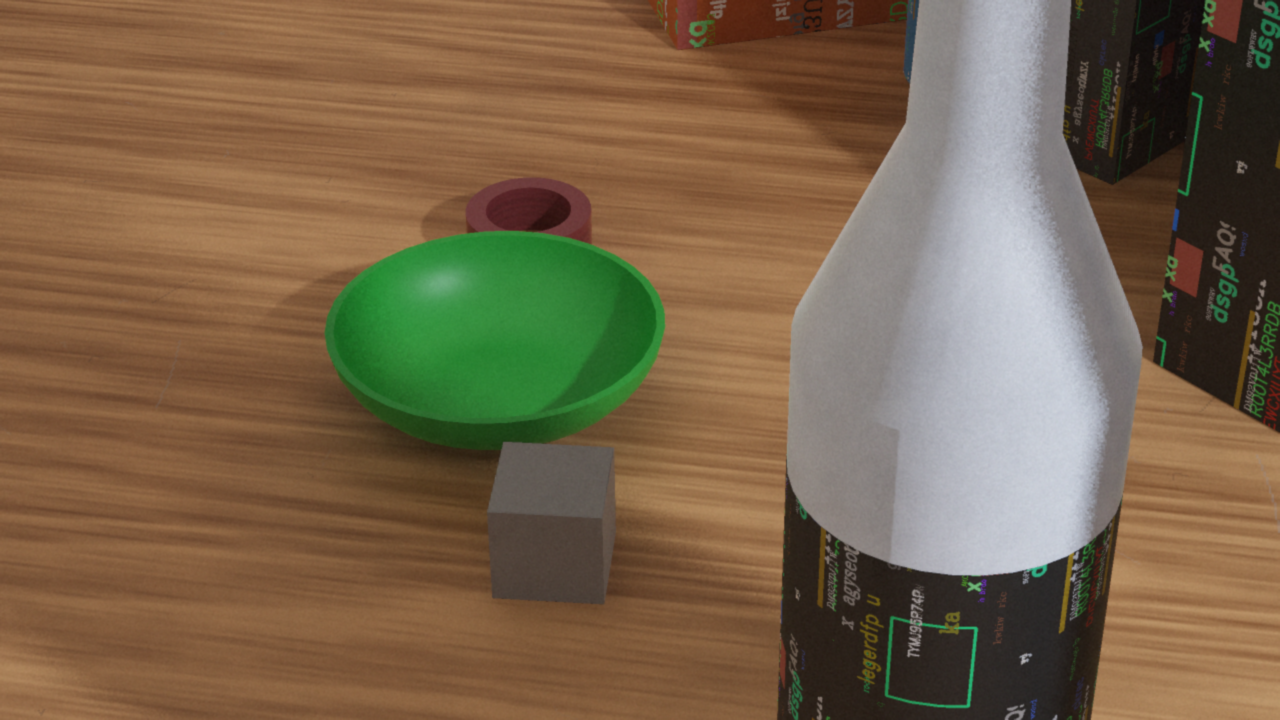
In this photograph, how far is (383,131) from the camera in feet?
3.14

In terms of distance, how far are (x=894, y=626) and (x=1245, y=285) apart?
1.013 feet

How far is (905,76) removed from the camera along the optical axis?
3.216ft

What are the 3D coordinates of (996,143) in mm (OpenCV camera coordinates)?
(71, -43, 461)

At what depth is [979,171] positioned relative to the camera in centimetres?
46.5

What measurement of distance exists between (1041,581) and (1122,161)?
0.44 m

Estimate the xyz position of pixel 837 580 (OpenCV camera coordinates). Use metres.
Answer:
(0.044, 0.049, 0.514)

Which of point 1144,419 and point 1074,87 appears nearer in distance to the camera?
point 1144,419

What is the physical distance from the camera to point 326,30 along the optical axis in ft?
3.38

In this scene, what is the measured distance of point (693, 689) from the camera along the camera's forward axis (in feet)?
2.25

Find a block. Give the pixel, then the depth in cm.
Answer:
(552,523), 69.9 cm

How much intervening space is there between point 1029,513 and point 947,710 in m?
0.06

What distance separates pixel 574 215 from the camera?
0.87m

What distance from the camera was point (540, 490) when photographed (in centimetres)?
70.7

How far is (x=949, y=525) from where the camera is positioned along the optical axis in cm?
49.0

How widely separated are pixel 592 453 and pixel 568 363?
0.10m

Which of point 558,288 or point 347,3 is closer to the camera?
point 558,288
